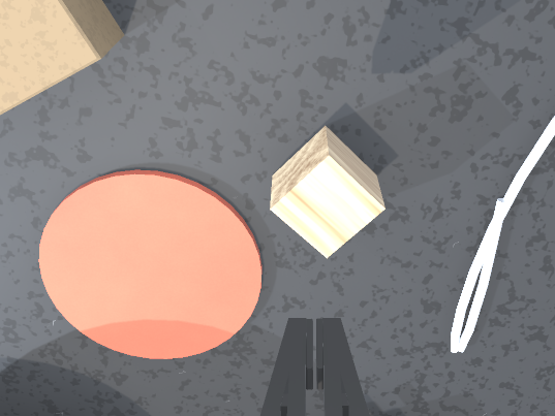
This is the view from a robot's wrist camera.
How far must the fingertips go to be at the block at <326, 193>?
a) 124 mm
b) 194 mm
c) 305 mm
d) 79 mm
d
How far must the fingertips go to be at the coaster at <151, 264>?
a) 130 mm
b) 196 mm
a
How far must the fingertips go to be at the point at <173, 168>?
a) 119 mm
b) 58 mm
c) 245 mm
a
